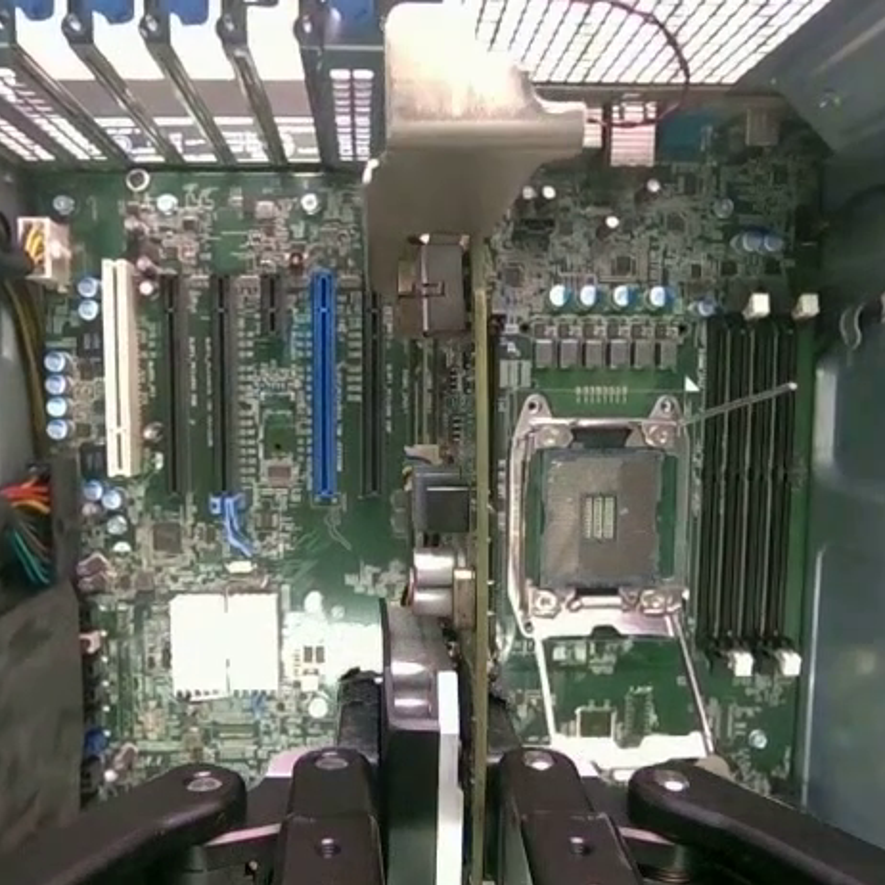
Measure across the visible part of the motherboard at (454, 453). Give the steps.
True span ≈ 30.6 cm
Edges: (77, 453), (807, 453)
Span in pixels = 807 - 77 = 730 px
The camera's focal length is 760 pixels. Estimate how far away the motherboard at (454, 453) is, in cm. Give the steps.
Depth = focal length × true span / span in pixels = 760 × 30.6 / 730 = 31.9 cm
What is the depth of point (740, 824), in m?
0.09
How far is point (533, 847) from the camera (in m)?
0.08
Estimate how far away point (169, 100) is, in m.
0.24
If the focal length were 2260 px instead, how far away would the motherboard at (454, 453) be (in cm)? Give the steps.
Depth = focal length × true span / span in pixels = 2260 × 30.6 / 730 = 94.7 cm
